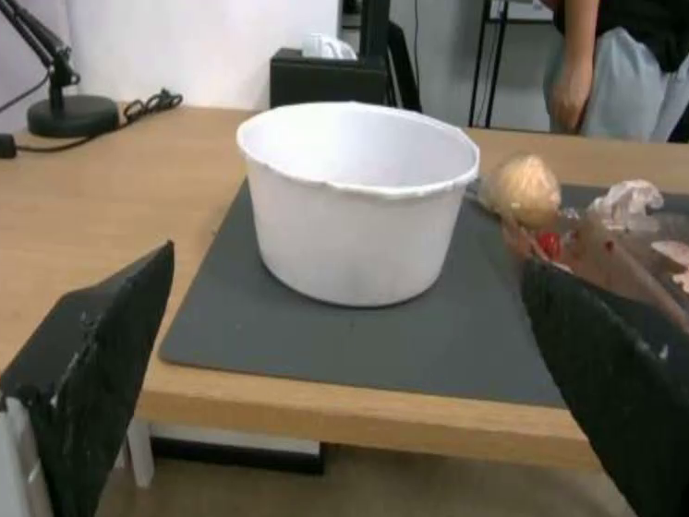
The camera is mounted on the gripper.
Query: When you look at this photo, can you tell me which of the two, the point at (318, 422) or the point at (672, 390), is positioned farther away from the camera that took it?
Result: The point at (318, 422).
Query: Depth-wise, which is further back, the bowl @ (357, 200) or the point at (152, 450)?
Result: The point at (152, 450).
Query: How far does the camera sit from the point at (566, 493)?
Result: Approx. 51.5 inches.
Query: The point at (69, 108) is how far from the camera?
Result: Approx. 29.0 inches.
